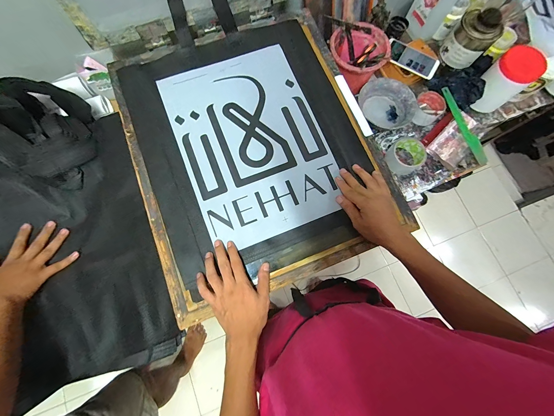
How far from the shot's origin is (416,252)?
0.42m

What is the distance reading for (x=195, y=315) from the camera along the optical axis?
444mm

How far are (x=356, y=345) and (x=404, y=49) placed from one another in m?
0.82

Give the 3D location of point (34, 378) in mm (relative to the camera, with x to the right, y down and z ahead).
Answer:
(-483, 339, 476)

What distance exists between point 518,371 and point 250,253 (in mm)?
371

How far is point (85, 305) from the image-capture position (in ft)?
1.69

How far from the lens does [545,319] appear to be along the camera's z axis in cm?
126.6

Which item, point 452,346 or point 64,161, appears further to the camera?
point 64,161

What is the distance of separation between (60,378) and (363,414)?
63.0 cm

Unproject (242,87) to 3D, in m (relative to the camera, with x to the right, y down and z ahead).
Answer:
(-0.077, -0.275, 0.545)

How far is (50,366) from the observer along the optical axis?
1.642 ft

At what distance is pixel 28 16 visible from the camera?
612 mm

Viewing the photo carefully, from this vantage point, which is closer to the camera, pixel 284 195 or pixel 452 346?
pixel 452 346

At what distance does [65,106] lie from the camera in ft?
2.01

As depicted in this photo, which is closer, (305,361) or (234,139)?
(305,361)

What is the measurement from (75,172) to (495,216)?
1946 mm

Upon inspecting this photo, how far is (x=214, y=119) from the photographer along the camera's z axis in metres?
0.53

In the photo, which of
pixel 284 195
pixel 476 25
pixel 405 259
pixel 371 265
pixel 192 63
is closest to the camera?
pixel 405 259

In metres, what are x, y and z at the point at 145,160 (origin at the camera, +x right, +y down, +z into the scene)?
(-0.274, -0.099, 0.500)

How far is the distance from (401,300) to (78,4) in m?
1.51

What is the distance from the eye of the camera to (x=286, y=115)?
534 mm

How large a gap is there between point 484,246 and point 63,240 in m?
1.88

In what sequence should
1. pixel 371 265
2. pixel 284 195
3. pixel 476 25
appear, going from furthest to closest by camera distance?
pixel 371 265 > pixel 476 25 > pixel 284 195
